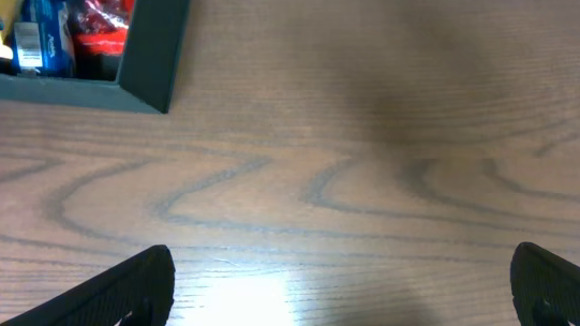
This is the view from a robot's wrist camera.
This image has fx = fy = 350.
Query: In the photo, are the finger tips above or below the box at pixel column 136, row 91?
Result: Below
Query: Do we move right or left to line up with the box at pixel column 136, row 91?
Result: Left
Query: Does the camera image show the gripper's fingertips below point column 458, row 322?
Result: No
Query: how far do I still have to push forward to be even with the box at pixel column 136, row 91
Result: 19.9 cm
